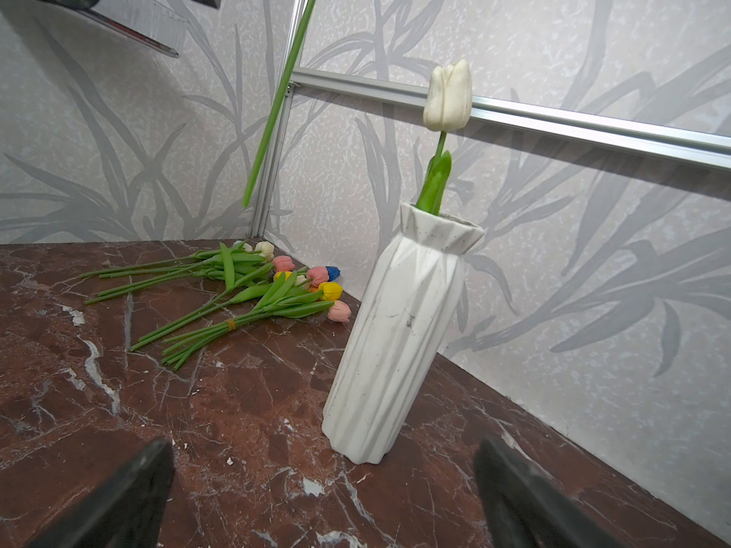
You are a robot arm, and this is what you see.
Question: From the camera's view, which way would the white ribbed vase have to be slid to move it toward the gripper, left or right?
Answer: left

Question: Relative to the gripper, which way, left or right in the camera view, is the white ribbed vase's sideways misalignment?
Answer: right

